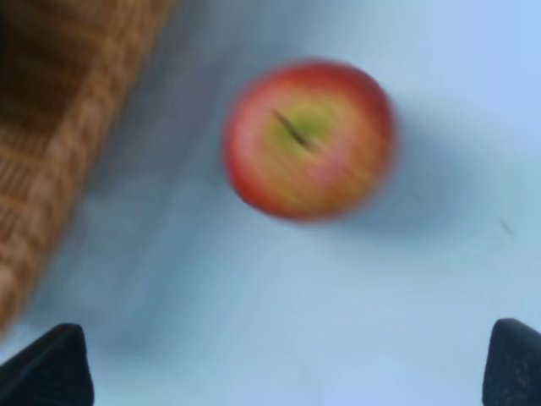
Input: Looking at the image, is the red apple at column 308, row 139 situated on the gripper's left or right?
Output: Right, no doubt.
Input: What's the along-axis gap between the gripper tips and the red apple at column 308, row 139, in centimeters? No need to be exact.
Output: Around 12 cm forward.
